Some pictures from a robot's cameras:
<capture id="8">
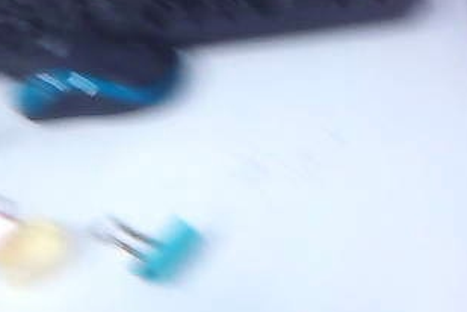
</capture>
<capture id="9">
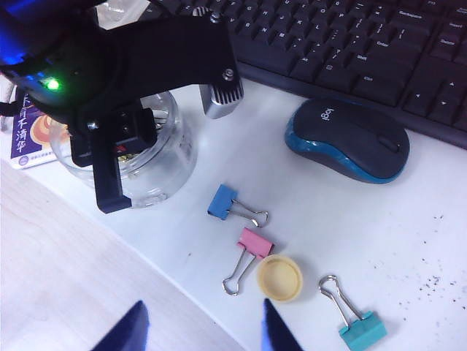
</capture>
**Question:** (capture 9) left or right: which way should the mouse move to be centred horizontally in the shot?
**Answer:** left

